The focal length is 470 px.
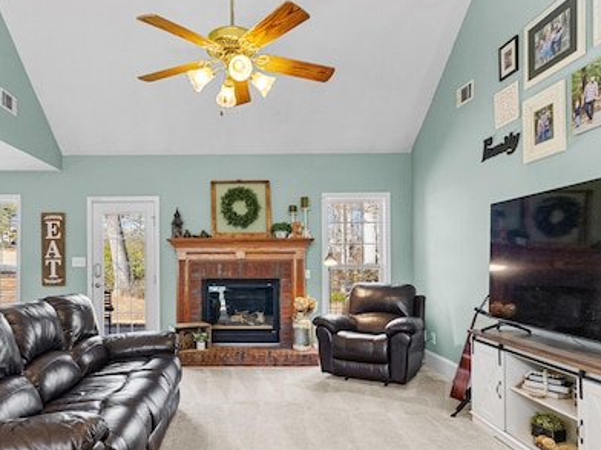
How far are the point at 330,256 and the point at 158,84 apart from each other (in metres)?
3.00

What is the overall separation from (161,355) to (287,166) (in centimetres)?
357

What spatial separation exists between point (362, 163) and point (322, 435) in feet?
13.5

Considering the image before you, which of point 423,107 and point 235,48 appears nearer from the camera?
point 235,48

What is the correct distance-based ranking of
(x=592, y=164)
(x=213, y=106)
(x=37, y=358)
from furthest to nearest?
(x=213, y=106), (x=592, y=164), (x=37, y=358)

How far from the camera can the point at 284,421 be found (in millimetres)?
3536

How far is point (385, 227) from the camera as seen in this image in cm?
657

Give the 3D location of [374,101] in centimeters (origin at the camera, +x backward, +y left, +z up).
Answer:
(-591, -86, 147)

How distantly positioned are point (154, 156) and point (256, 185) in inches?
57.6

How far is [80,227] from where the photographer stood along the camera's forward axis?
6013 millimetres

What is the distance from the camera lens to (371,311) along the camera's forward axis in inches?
212

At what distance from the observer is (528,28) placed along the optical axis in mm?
4067

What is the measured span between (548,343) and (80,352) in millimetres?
3239

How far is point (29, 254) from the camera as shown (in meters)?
5.90

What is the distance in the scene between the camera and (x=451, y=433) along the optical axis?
3440 mm

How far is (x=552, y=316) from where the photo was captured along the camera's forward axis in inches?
123

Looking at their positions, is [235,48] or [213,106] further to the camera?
[213,106]

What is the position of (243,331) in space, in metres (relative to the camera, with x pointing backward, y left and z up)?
(-6.08, 0.78, -1.43)

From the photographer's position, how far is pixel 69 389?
2.76 metres

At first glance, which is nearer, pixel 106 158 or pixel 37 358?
pixel 37 358

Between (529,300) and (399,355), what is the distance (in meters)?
1.59

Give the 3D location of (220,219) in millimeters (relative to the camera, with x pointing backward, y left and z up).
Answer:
(-6250, 1114, 64)

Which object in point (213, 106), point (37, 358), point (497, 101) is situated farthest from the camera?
point (213, 106)
